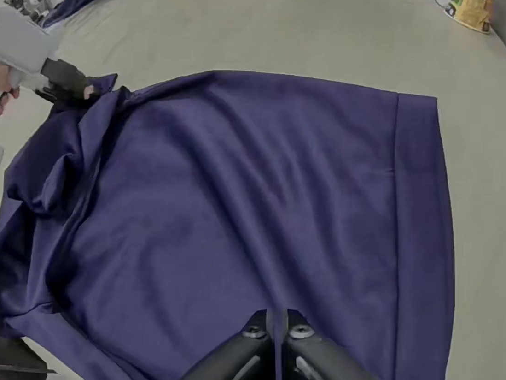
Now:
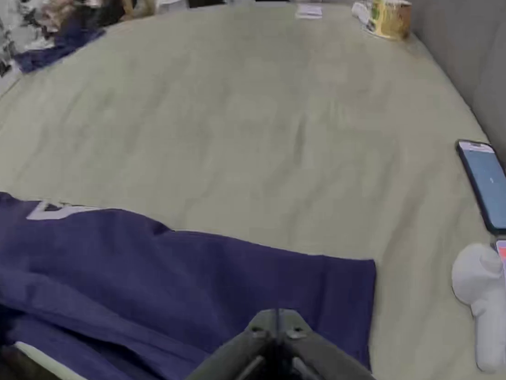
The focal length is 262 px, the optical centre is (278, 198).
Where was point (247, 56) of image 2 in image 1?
[319, 22]
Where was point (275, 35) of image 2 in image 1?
[347, 2]
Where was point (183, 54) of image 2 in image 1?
[241, 11]
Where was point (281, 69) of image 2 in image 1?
[359, 42]
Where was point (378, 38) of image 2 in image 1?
[458, 24]
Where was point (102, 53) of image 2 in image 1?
[145, 4]
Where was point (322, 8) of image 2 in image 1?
out of view
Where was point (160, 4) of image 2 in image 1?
out of view
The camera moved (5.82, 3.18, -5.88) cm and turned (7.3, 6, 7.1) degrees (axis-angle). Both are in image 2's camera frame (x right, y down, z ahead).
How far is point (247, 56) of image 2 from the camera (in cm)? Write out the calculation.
Same point in image 1: (319, 22)
Lens distortion: too large to triangulate
Depth by eye ≈ 50.7 cm
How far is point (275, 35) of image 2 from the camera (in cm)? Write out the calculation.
Same point in image 1: (347, 2)
Lens distortion: too large to triangulate
Depth by eye ≈ 58.3 cm
